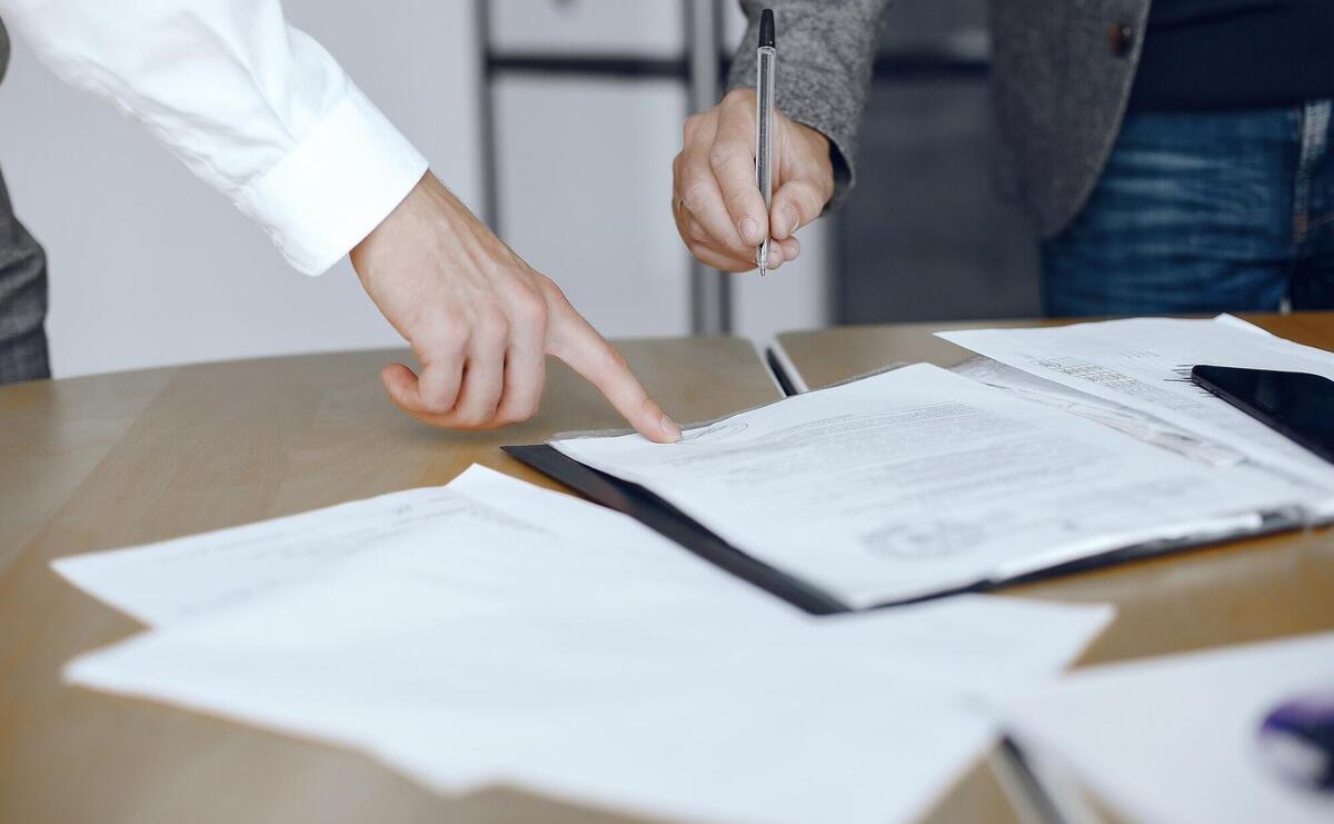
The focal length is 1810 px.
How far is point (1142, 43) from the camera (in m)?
1.341
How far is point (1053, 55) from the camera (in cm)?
142.0
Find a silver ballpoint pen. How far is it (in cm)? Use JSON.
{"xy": [763, 118], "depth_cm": 102.4}
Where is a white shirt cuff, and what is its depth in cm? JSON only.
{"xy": [334, 185], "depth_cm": 88.2}
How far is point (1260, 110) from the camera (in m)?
1.341
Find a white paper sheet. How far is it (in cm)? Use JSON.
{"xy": [926, 487], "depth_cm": 76.5}
